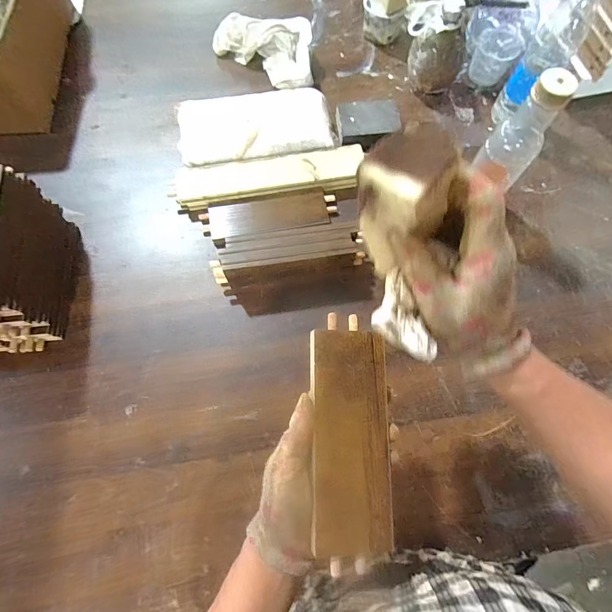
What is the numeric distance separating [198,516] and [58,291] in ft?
1.12

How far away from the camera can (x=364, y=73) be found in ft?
2.15

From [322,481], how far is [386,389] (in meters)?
0.09

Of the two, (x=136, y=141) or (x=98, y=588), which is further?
(x=136, y=141)

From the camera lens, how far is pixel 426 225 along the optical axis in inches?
9.71

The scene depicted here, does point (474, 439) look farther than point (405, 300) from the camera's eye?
Yes

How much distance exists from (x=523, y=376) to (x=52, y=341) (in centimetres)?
54.4

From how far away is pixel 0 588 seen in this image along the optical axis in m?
0.40

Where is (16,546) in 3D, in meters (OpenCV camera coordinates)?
(-0.336, 0.280, 0.412)

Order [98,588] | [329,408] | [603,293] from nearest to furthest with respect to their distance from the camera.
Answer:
[329,408] → [98,588] → [603,293]

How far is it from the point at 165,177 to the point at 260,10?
15.44 inches

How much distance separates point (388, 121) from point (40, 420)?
0.66 meters

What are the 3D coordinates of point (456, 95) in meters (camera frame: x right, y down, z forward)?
(0.262, -0.366, 0.644)

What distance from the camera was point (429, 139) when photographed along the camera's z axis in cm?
21.8

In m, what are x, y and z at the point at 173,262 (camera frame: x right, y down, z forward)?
(-0.196, -0.064, 0.537)

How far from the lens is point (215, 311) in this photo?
20.19 inches

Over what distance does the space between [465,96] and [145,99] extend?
0.55 m

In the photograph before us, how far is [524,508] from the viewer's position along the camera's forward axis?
0.43 meters

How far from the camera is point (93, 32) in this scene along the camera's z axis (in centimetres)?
67.3

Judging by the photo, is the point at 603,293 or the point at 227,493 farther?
the point at 603,293

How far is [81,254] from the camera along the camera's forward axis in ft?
1.74

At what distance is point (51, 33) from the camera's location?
1.984ft

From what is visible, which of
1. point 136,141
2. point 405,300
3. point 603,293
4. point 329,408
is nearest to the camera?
point 405,300
